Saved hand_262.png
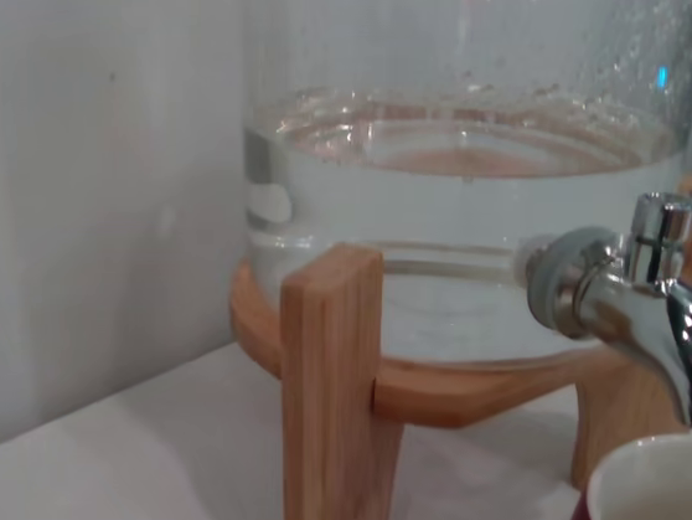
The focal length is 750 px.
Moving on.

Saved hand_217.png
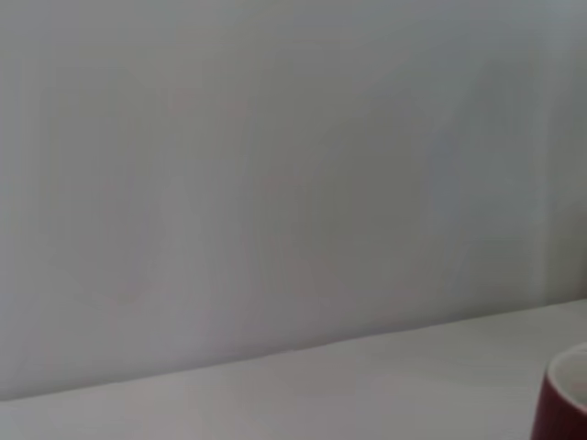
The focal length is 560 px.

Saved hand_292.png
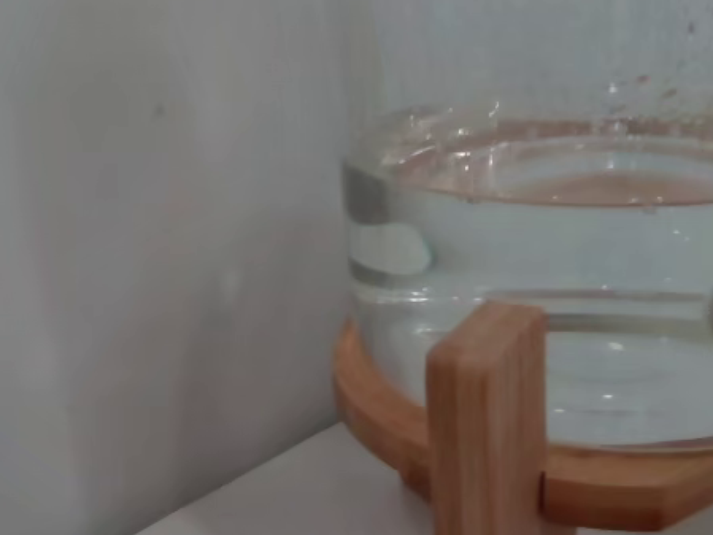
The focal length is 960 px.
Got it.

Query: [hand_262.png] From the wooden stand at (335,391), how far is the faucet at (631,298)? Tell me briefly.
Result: Just about 8.3 centimetres.
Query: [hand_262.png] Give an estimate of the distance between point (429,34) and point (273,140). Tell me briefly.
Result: 6.0 centimetres or so.
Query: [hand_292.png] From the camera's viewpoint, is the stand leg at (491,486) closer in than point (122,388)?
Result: Yep
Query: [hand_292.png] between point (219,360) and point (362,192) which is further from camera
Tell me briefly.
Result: Point (219,360), by depth.
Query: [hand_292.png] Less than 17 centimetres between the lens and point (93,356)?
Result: Nope
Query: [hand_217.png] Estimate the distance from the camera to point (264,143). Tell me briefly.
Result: Estimated at 41.9 centimetres.
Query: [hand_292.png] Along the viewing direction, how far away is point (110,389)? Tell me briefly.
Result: About 36.9 centimetres from the camera.
